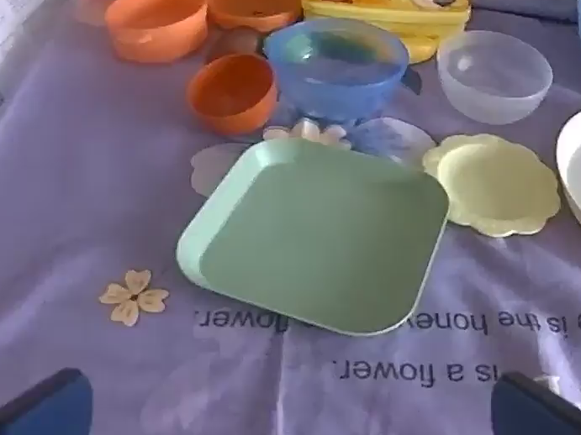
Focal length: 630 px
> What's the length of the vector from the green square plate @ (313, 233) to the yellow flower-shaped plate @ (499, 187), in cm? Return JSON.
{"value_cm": 14}
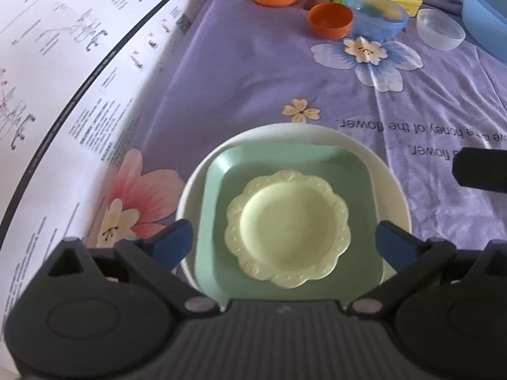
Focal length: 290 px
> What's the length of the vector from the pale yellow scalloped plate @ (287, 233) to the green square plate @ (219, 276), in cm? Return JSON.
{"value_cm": 6}
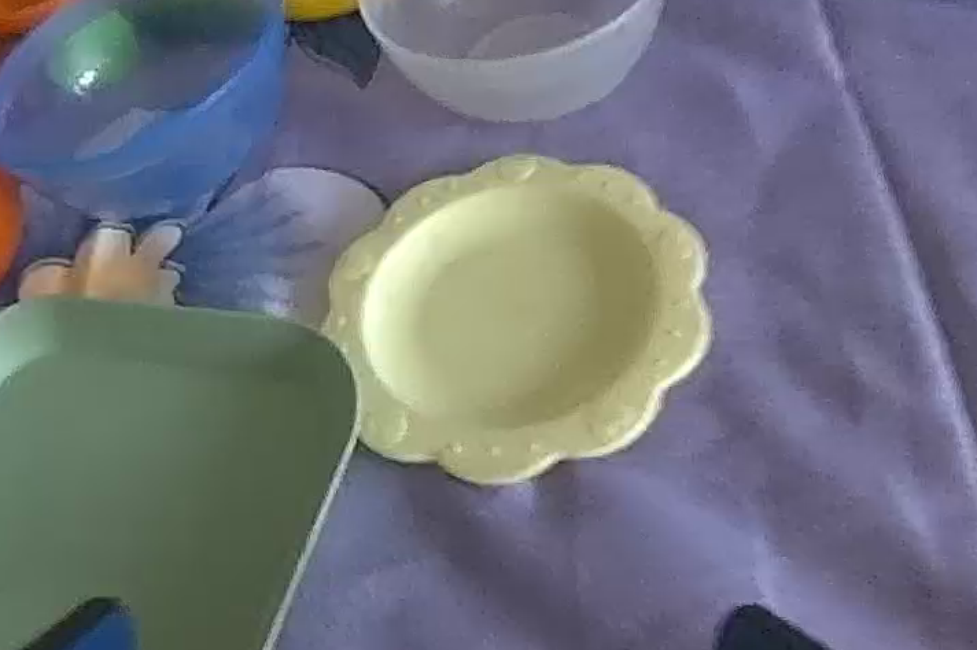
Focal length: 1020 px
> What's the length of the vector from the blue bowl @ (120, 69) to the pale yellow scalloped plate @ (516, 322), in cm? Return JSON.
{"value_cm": 18}
